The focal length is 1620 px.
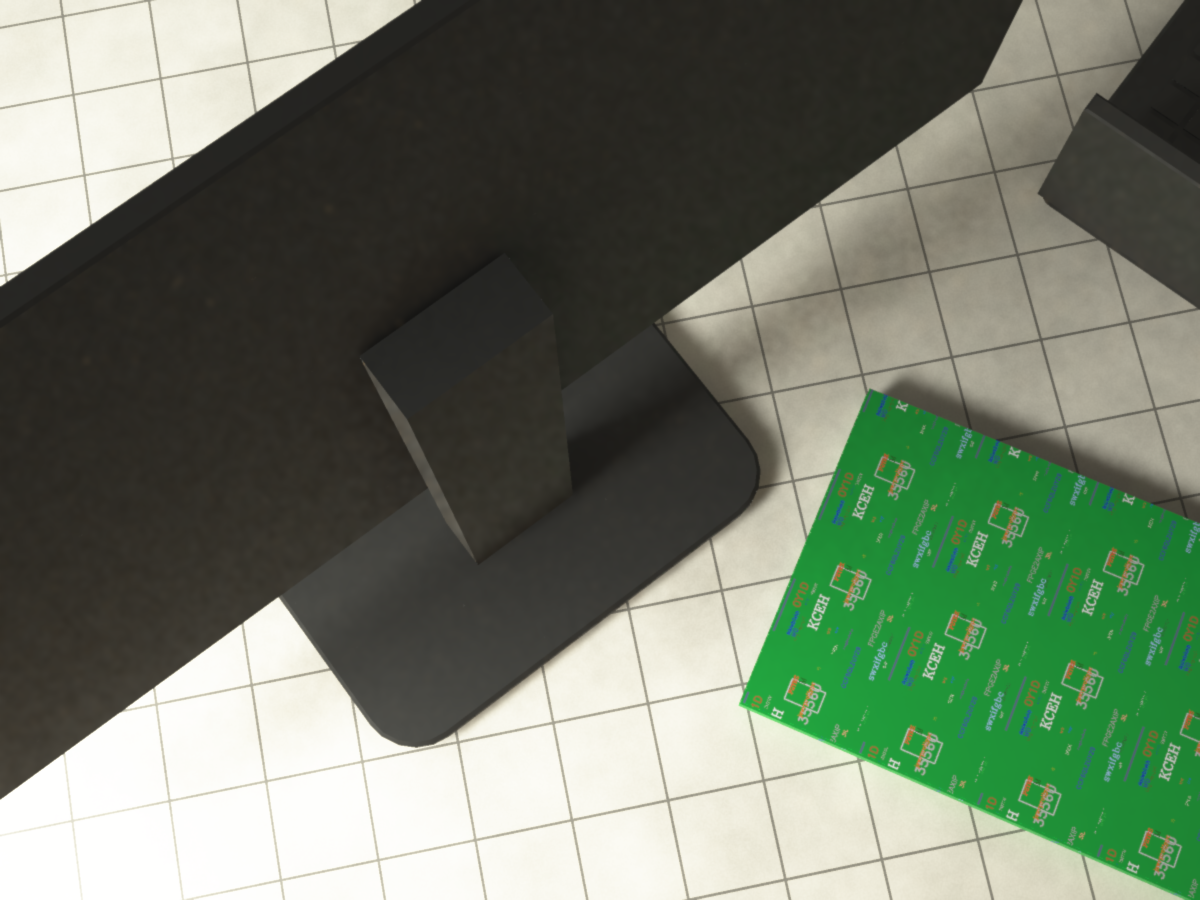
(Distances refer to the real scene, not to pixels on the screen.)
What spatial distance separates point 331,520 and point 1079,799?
35.6 cm

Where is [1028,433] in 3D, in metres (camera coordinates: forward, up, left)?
(0.774, 0.008, -0.205)

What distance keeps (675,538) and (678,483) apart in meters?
0.026

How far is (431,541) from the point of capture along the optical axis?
753 mm

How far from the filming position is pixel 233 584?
0.616 m

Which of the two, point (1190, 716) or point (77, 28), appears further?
point (77, 28)

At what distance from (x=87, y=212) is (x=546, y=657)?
1.048 feet

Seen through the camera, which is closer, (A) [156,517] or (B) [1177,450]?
(A) [156,517]

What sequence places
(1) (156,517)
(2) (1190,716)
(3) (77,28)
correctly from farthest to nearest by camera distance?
1. (3) (77,28)
2. (2) (1190,716)
3. (1) (156,517)

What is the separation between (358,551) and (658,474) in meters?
0.144

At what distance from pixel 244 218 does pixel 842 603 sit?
1.433 ft

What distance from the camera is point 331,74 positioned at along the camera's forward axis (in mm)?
354

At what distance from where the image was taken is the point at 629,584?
0.748m

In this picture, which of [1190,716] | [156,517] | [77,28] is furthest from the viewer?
[77,28]

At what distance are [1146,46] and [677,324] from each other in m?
0.281

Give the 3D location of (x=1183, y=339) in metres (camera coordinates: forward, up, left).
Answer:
(0.784, 0.054, -0.283)

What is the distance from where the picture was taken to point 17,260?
2.616 ft

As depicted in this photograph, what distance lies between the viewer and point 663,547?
752 mm

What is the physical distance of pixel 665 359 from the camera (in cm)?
77.3

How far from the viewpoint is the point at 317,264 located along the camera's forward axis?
16.54 inches

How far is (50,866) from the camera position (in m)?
0.730

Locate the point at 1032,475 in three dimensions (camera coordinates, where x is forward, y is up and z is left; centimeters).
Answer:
(75.7, -1.2, -20.2)
